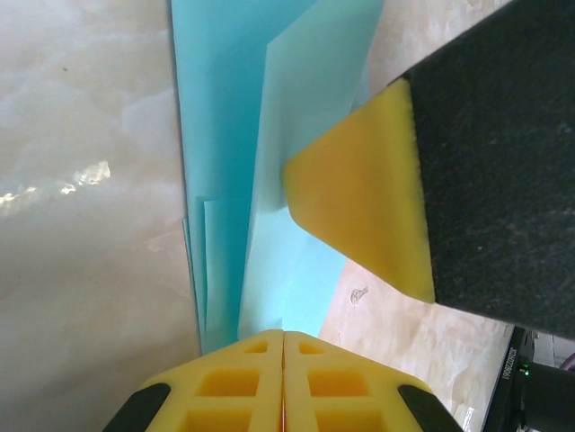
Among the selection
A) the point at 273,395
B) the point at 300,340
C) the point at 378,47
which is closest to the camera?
the point at 273,395

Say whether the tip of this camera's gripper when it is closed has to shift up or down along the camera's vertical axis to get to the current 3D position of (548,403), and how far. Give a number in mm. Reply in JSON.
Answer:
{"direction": "down", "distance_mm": 126}

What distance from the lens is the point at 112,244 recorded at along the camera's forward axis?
0.244ft

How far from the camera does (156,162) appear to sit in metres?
0.081

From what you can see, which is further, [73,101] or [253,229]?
[253,229]

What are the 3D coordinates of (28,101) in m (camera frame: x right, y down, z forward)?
(-0.046, -0.021, 0.063)

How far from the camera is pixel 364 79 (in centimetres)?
14.6

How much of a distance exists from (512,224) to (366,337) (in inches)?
4.82

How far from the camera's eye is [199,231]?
0.294ft

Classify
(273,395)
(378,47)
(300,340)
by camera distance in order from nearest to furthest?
(273,395) < (300,340) < (378,47)

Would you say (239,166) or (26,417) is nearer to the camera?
(26,417)

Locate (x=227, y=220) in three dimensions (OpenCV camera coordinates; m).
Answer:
(-0.015, 0.000, 0.096)

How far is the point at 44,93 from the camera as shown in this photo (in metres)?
0.065

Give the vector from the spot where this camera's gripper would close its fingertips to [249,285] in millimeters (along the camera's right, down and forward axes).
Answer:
(-10, -15, 7)

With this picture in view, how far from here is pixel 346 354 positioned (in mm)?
77

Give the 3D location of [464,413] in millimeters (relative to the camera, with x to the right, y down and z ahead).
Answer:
(138, 146, 263)

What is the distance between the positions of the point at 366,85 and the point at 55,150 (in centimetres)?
12.0

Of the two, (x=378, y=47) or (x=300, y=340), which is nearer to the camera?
(x=300, y=340)

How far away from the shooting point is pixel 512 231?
0.040 m

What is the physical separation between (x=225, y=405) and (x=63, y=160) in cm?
5.4

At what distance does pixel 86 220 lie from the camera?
7.1 centimetres

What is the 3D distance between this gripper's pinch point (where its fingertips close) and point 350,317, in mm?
56

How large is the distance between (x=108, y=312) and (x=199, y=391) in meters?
0.026

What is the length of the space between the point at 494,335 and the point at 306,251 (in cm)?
29.4

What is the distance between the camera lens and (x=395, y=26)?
6.59 inches

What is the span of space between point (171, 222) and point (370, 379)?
0.055 m

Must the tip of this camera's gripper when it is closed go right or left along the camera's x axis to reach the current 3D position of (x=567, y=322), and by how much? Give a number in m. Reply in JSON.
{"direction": "right", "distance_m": 0.031}
